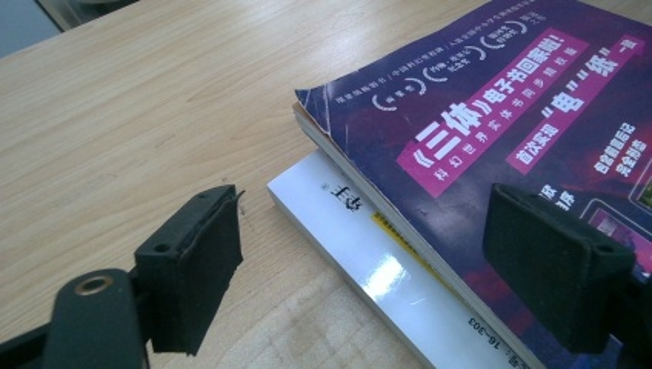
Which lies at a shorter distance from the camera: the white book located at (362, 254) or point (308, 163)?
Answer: white book located at (362, 254)
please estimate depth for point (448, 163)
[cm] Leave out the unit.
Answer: 13.9
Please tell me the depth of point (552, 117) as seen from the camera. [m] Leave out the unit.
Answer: 0.149
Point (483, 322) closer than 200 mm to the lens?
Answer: Yes.
